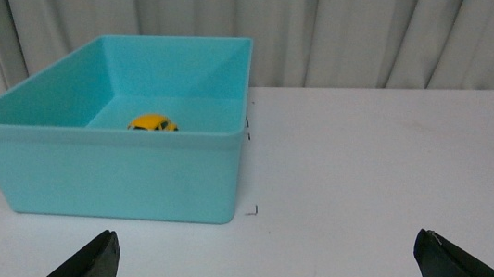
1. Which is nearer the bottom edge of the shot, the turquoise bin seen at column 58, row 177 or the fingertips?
The fingertips
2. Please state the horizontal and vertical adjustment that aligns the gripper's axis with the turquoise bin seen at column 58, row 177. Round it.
Left by 17 cm, then down by 12 cm
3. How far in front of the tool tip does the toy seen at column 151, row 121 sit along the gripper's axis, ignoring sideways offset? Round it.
About 37 cm
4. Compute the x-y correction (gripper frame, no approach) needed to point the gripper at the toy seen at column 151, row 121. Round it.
Left by 11 cm, then down by 14 cm
